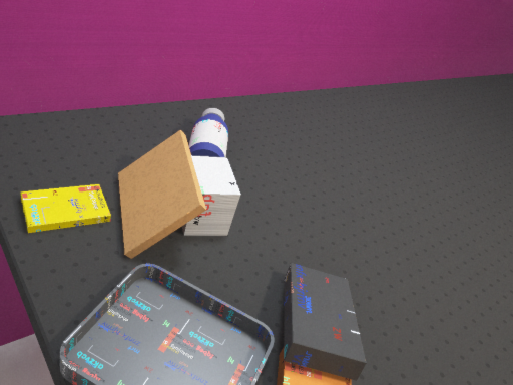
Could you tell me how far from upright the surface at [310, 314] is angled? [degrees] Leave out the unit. 77
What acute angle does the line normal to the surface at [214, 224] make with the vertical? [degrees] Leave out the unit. 90
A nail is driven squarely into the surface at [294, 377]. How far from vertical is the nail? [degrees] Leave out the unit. 0
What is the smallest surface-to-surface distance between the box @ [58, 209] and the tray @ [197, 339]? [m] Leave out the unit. 0.072
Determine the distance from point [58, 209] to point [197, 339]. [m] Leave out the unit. 0.176
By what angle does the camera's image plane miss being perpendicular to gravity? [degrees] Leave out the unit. 53
